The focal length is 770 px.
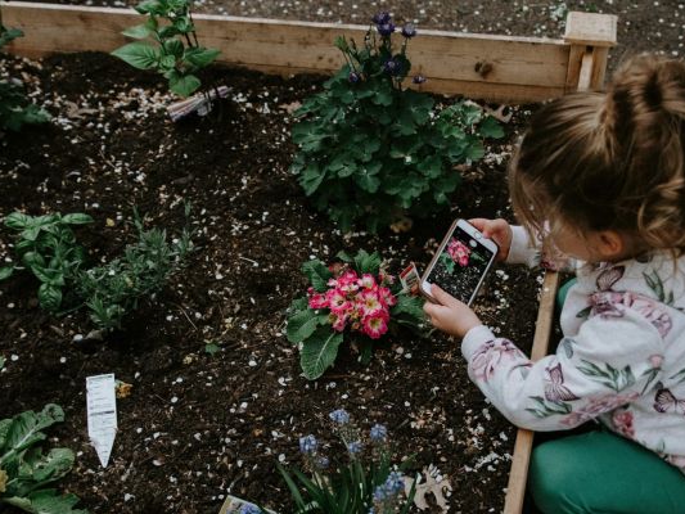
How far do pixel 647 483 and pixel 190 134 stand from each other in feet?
6.96

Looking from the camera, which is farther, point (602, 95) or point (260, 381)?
point (260, 381)

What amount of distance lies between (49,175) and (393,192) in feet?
4.50

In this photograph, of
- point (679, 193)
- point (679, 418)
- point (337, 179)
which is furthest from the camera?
point (337, 179)

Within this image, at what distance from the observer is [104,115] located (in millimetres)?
3226

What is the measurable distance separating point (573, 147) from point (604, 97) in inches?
5.0

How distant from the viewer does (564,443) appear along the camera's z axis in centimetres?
197

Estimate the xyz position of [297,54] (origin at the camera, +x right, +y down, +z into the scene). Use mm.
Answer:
(-188, -853, 3255)

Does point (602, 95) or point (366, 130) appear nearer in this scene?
point (602, 95)

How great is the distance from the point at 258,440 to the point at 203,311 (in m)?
0.52

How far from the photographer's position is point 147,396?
234cm

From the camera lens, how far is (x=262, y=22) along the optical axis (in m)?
3.19

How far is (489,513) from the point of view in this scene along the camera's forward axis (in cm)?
206

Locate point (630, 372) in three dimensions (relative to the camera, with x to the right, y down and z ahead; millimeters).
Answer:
(620, 248, 1618)

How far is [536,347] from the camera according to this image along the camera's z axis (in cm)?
215

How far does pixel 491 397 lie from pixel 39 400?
1.35m

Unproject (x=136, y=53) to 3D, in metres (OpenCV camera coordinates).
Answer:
(-0.73, -0.72, 2.77)

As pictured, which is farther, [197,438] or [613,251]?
[197,438]

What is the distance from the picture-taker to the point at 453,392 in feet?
7.53

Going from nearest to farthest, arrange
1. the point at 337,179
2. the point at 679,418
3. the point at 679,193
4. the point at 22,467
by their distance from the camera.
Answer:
the point at 679,193
the point at 679,418
the point at 22,467
the point at 337,179

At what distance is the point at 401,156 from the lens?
2483mm

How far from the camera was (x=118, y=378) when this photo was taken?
238 centimetres

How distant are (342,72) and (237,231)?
2.37 feet
